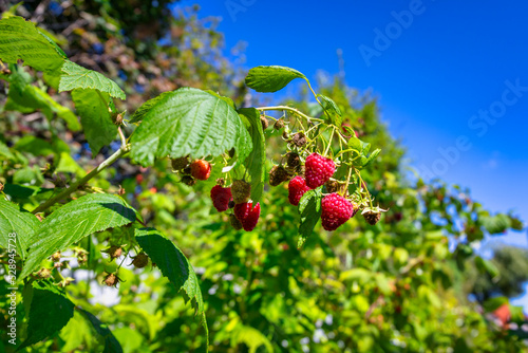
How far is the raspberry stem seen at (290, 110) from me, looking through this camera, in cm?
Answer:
approximately 27.1 centimeters
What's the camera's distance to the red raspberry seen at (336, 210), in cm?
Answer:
approximately 25.6 centimeters
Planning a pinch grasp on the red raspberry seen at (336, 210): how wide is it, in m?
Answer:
approximately 0.020 meters
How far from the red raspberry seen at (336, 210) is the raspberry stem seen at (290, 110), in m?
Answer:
approximately 0.070 meters
